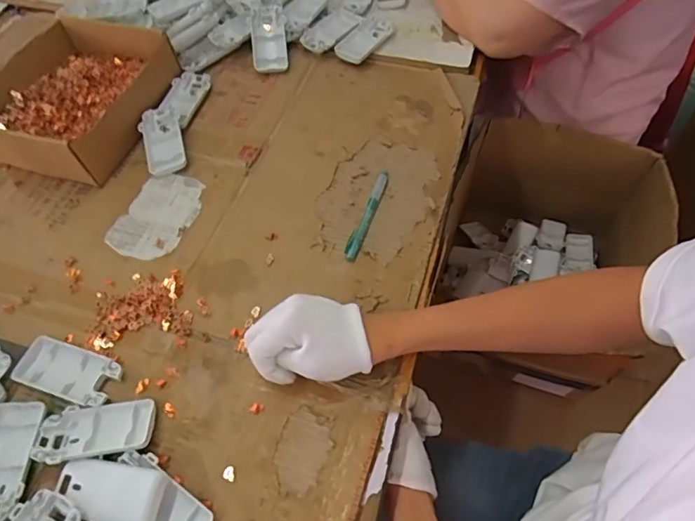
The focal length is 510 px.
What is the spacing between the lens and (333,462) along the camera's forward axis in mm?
425

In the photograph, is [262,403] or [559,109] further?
[559,109]

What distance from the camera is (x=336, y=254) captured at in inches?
20.93

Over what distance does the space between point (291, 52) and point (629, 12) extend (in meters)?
0.463

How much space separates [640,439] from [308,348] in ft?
0.839

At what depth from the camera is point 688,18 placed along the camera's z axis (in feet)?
2.334

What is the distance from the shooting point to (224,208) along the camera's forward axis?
575mm

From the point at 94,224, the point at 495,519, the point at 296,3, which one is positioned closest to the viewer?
the point at 495,519

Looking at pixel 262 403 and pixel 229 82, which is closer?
pixel 262 403

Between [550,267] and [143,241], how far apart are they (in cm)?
64.4

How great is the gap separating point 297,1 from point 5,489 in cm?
67.6

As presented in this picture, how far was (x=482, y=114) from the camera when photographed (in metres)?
0.922

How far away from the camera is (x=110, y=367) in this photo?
466 mm

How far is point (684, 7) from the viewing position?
0.695 metres

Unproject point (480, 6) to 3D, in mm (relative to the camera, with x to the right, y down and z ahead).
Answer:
(172, -329, 651)

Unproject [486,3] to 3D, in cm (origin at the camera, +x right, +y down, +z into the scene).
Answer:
(18.0, -33.2, 64.8)

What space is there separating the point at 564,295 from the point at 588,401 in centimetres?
45.8

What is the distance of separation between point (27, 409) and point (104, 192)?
0.254 m

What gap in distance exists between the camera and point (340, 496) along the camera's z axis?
41.2 centimetres

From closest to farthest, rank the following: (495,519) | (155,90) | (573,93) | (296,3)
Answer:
1. (495,519)
2. (155,90)
3. (296,3)
4. (573,93)

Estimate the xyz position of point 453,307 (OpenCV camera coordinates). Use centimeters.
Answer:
(9.4, 4.2, 44.7)

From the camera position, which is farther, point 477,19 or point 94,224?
point 477,19

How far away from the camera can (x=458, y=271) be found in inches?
35.05
